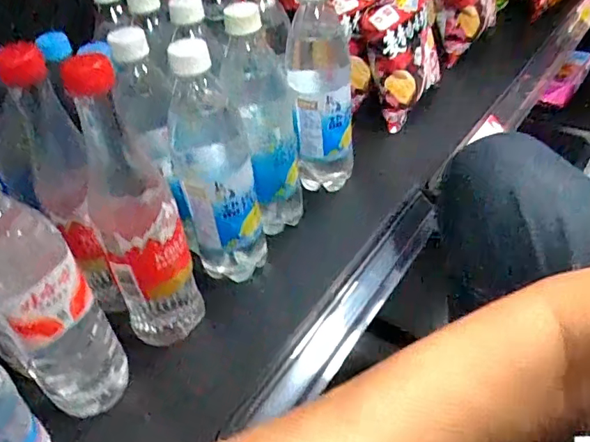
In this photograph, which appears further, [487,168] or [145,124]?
[487,168]

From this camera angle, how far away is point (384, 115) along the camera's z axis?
0.666 metres

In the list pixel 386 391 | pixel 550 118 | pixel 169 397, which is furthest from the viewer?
pixel 550 118

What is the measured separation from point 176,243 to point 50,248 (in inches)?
4.21

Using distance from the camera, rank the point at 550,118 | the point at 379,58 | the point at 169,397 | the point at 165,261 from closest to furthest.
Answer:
1. the point at 165,261
2. the point at 169,397
3. the point at 379,58
4. the point at 550,118

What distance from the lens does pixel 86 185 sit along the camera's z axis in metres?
0.390

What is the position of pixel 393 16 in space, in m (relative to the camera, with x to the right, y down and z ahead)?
(0.117, -0.242, 0.610)

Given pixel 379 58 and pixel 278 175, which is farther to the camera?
pixel 379 58

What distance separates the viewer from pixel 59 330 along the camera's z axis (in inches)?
13.62

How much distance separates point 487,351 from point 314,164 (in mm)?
338

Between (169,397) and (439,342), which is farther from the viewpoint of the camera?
(169,397)

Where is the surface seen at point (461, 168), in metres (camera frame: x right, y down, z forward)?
(0.167, -0.053, 0.523)

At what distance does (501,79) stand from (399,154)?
0.222 m

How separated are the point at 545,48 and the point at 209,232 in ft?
2.171

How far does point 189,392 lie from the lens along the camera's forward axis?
1.551 ft

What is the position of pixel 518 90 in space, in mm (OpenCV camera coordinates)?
(323, -190, 755)

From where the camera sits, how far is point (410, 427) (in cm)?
27.4

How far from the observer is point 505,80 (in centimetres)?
79.2

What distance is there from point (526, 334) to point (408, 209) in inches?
10.75

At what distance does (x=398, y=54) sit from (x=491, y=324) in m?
0.411

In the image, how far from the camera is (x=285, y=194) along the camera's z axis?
0.527 metres

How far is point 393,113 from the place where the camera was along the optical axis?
0.666m

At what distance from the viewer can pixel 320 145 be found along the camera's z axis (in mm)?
543
